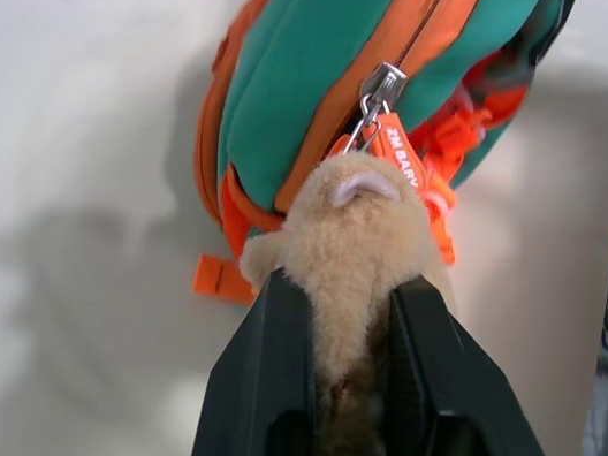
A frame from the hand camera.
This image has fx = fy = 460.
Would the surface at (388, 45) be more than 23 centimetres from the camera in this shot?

nope

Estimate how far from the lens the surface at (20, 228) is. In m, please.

Approximately 0.287 metres.

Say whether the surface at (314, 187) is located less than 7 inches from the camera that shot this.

yep

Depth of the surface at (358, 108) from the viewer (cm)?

Maybe 13.5 centimetres.

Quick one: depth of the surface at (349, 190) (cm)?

Somewhere near 8.2 centimetres.

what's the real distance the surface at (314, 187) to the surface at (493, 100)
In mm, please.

Best guess: 184 millimetres.

